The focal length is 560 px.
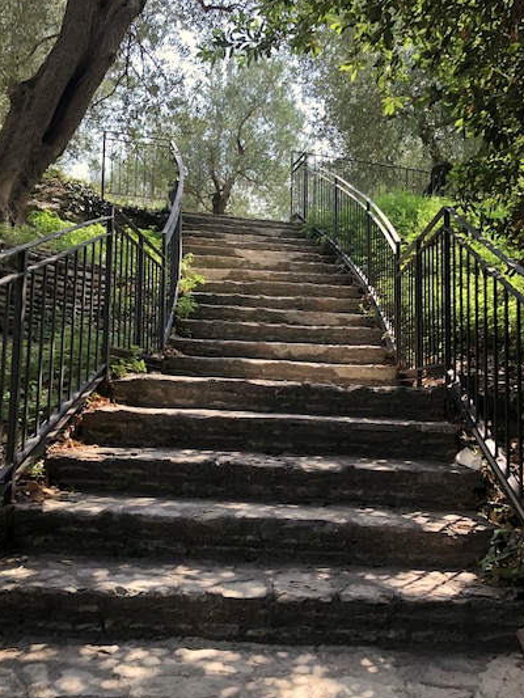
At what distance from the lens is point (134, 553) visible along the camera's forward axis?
2.55 metres

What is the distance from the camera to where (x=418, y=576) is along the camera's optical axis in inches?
97.5

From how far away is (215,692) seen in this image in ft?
6.00

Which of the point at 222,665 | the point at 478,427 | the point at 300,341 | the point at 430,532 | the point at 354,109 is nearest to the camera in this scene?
the point at 222,665

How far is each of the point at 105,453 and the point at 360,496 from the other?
140cm

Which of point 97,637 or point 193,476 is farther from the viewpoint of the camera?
point 193,476

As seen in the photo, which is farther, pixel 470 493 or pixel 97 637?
pixel 470 493

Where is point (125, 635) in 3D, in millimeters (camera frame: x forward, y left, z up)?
(2150, 517, -1082)

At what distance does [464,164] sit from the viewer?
12.2 feet

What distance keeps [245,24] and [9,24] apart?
860 cm

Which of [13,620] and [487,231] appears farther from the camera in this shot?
[487,231]

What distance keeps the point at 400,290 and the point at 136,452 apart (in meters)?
2.91

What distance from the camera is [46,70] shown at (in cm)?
740

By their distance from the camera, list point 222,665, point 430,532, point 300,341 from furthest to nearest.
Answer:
point 300,341 > point 430,532 > point 222,665

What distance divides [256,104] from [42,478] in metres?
19.0

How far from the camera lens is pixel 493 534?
8.62ft

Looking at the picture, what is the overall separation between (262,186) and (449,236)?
59.5 ft

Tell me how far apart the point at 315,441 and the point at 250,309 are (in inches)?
100

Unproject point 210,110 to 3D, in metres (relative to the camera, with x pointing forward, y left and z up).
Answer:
(19.12, 1.80, 8.28)

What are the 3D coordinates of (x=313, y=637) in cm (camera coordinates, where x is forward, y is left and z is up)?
(220, -20, -111)

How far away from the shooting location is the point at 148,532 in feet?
8.48

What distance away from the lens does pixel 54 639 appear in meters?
2.10

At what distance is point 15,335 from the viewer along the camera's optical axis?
8.41ft
